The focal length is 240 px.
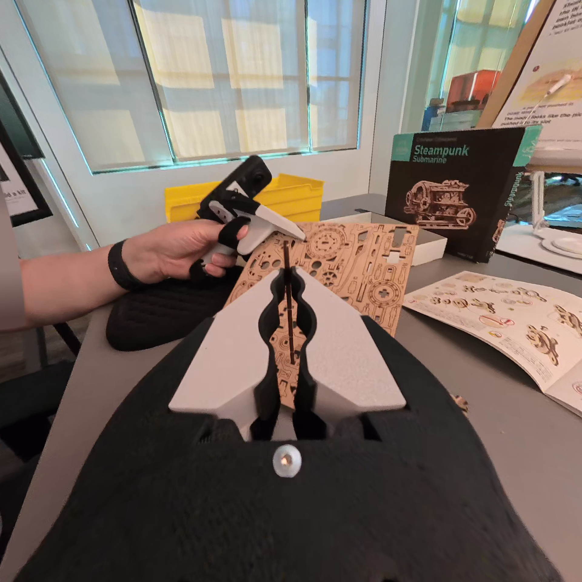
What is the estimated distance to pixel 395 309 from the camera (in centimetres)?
19.3

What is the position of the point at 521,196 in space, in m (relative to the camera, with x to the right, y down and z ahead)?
(1.423, -0.586, 1.510)

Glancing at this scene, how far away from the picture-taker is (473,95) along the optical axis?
297.7 centimetres

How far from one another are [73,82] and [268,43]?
5.631 ft

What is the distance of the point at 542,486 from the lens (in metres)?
0.140

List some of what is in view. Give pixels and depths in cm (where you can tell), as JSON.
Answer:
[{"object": "dark kit box", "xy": [450, 195], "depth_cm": 36.8}, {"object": "yellow bin", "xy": [283, 195], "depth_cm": 44.1}, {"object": "white box", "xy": [425, 242]}, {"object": "open instruction booklet", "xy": [503, 321], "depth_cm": 23.3}, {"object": "laser-cut wooden parts sheet", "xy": [362, 267], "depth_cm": 22.3}]

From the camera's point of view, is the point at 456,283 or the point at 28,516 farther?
the point at 456,283

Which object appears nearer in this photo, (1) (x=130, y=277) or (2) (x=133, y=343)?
(2) (x=133, y=343)

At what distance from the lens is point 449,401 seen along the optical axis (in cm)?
6.5

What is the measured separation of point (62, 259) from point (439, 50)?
4.537 metres

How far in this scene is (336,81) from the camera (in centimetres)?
276.9

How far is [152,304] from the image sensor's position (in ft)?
0.980

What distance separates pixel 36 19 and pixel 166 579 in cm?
310.8

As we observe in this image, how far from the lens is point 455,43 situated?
316.9cm

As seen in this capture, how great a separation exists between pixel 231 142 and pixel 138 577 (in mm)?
3038

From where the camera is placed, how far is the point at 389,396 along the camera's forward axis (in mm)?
67

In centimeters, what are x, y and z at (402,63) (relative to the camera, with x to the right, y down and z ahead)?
(119.3, -243.2, 260.7)

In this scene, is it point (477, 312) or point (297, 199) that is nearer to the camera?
point (477, 312)
